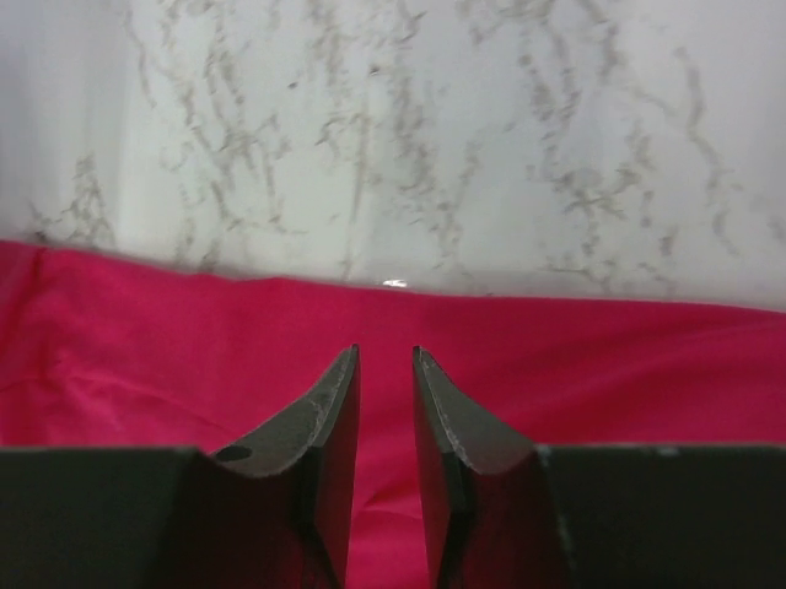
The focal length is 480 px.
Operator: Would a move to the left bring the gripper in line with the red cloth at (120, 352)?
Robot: yes
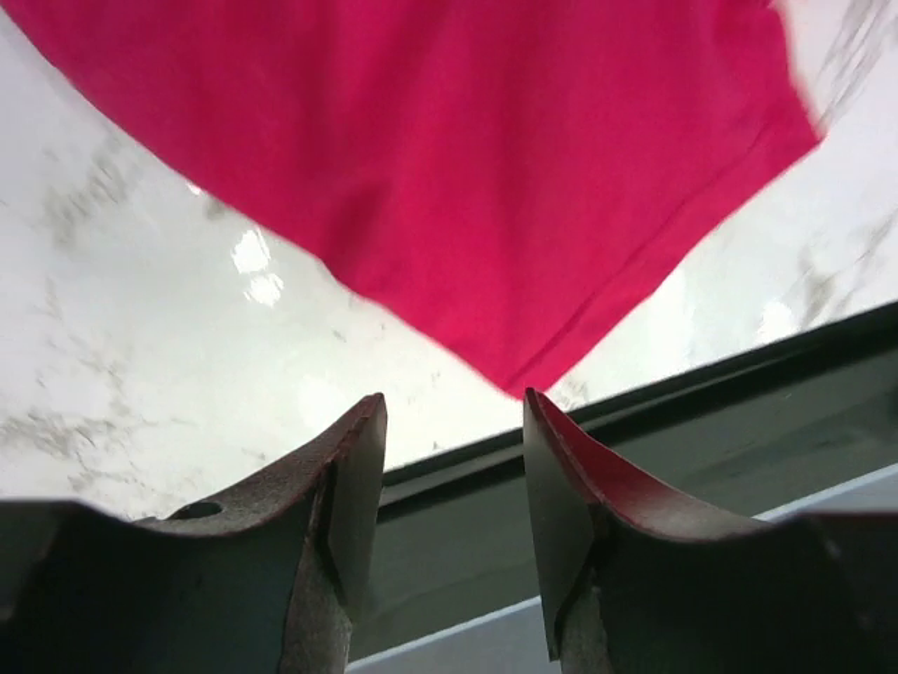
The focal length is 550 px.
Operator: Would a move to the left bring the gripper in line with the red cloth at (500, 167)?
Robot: no
